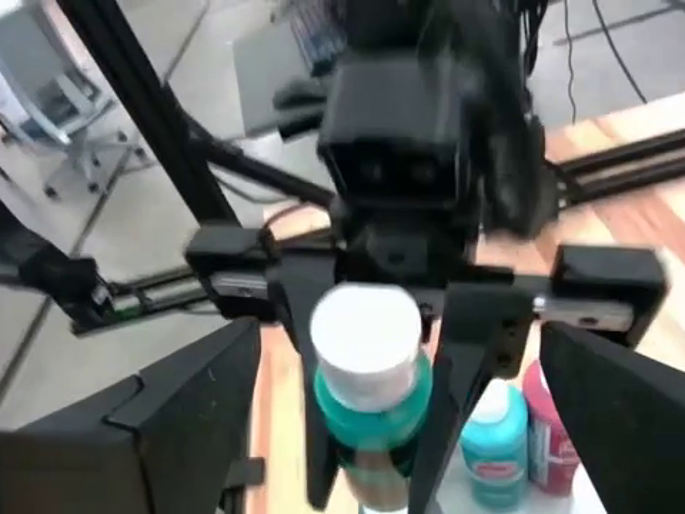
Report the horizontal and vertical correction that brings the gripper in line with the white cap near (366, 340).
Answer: Left: 9 millimetres, then down: 0 millimetres
